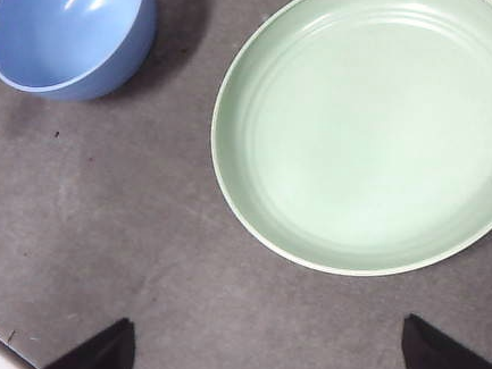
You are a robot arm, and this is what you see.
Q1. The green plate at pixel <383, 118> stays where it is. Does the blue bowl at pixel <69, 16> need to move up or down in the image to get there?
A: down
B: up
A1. A

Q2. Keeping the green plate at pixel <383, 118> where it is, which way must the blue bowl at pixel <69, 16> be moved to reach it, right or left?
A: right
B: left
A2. A

